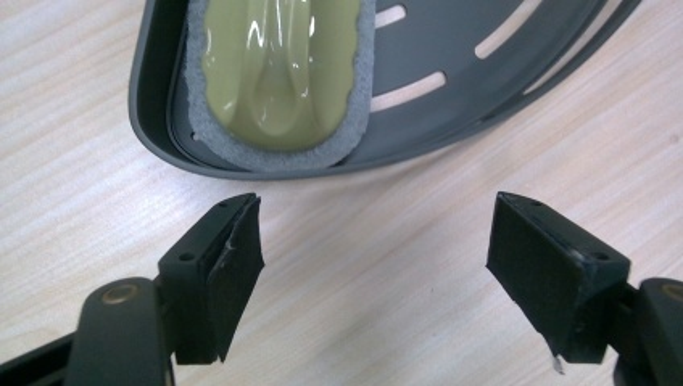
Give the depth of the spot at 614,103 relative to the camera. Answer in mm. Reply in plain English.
Maybe 202 mm.

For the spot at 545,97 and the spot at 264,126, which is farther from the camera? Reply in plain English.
The spot at 545,97, by depth.

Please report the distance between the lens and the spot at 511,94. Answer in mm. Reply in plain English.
It's about 188 mm away.

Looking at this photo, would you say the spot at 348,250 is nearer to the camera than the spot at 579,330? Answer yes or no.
no

